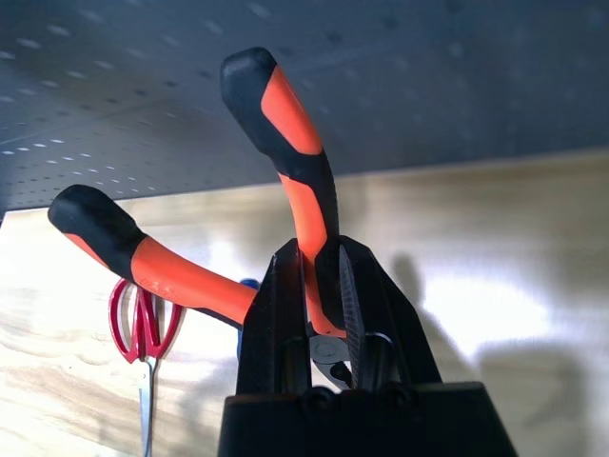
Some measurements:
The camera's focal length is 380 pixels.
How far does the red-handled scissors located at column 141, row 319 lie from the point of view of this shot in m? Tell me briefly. Around 0.369 meters.
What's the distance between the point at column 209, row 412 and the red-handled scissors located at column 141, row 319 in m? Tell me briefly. About 0.118 meters, straight-line.
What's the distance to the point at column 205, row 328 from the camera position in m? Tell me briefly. 0.345 meters.
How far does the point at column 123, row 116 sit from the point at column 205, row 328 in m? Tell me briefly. About 0.194 meters, straight-line.
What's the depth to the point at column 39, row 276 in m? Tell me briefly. The depth is 0.496 meters.
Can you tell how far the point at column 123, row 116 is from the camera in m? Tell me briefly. Depth: 0.263 meters.
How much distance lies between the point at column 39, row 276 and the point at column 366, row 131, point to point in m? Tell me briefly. Approximately 0.479 meters.
